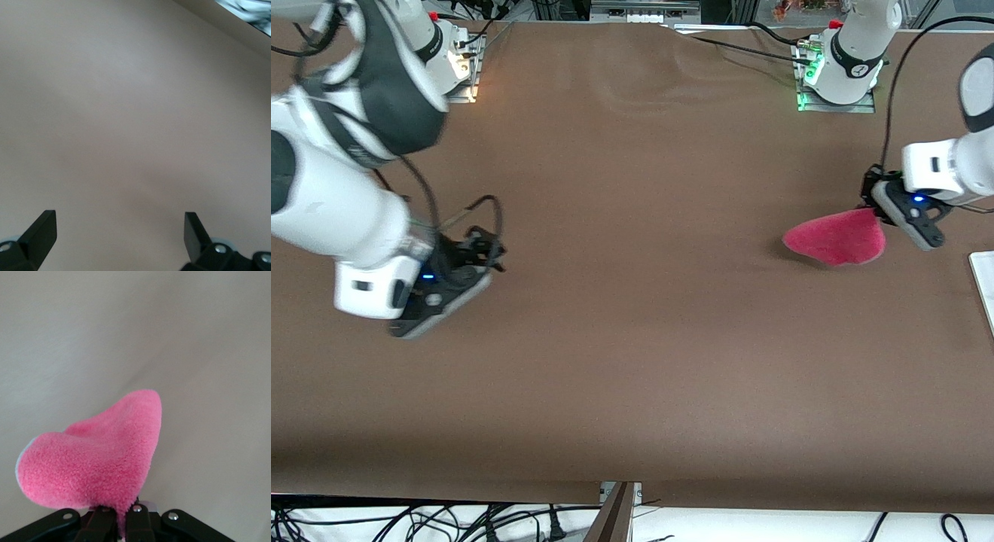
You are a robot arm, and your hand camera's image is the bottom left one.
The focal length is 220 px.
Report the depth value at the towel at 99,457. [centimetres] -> Approximately 14.5 cm.
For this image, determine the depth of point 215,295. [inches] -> Approximately 18.4 in.
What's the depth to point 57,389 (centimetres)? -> Approximately 38.4 cm.
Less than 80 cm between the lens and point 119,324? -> Yes.
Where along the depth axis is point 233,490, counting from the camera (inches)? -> Approximately 19.5 in.
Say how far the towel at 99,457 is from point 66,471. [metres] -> Approximately 0.022 m.
